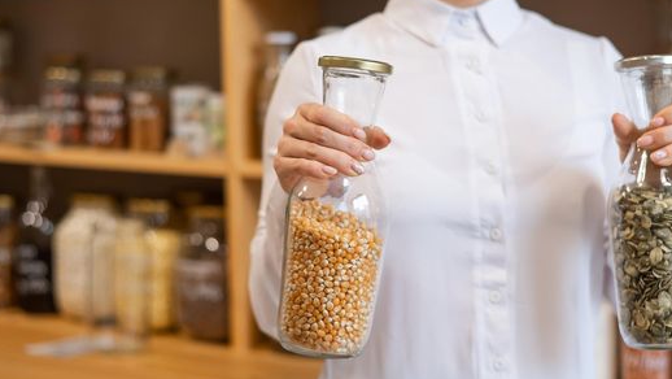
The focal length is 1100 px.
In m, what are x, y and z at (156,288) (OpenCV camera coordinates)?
(-0.35, 0.19, 2.17)

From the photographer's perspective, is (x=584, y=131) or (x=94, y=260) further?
(x=94, y=260)

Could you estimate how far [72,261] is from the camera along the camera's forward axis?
225 cm

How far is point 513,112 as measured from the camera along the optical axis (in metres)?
1.25

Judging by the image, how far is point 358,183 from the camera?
110cm

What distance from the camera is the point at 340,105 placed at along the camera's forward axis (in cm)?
108

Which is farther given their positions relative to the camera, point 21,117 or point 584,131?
point 21,117

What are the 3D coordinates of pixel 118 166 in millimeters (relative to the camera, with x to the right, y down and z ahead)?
(-420, -44, 2140)

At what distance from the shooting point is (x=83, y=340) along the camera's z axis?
219 cm

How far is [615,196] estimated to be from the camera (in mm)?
1125

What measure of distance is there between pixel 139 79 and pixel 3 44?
48 centimetres

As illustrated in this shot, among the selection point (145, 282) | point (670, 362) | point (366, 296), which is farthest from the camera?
point (145, 282)

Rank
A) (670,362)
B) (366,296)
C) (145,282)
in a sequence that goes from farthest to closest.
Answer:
(145,282) > (670,362) > (366,296)

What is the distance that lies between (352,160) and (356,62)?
91 mm

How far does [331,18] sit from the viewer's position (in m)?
2.14

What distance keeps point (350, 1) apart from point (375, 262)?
1.10 meters

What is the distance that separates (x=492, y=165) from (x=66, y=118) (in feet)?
4.28

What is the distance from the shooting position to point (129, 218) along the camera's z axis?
228cm

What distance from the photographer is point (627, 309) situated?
110 centimetres

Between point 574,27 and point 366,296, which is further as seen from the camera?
point 574,27

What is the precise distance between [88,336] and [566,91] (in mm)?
1276

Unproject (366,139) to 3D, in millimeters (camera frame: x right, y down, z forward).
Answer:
(30, -48, 1069)

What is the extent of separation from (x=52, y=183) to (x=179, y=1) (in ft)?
1.80
